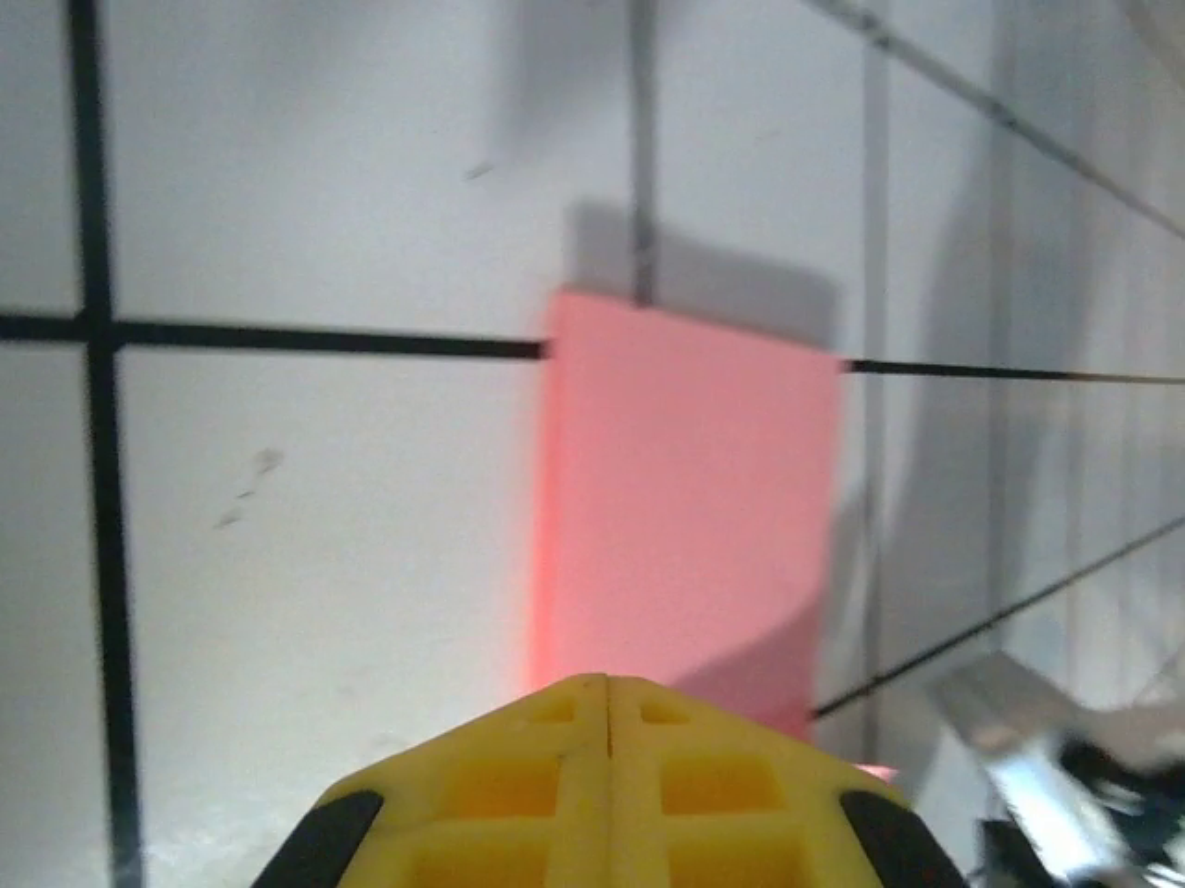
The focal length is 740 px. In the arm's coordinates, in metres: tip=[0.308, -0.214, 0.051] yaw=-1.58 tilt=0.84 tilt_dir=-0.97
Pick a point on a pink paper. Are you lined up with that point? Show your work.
Pink paper: pixel (689, 430)
Going straight down, the gripper lands at: (426, 643)
Offset right in the image ≈ 0.068 m
Offset up in the image ≈ 0.037 m
Image right, in the arm's axes = (cos(yaw), sin(yaw)) = (cos(-1.58), sin(-1.58)) = (-0.009, -1.000)
Image up, in the arm's axes = (-sin(yaw), cos(yaw)) = (1.000, -0.009)
Move = offset right × image right + offset up × image up = 0.068 × (-0.009, -1.000) + 0.037 × (1.000, -0.009) = (0.036, -0.068) m
New position = tip + move = (0.308, -0.214) + (0.036, -0.068) = (0.344, -0.282) m
Distance to move = √(0.036² + (-0.068)²) = 0.077 m
Lined up (within 0.02 m)? 0.077 ≥ 0.02, so no
